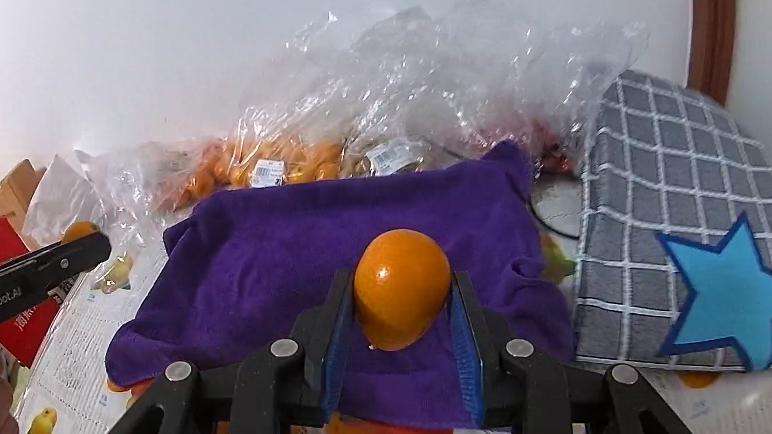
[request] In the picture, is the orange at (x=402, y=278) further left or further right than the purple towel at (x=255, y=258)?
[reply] right
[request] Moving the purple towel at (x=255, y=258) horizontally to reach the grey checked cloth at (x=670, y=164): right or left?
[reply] right
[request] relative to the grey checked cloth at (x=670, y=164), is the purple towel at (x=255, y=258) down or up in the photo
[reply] down
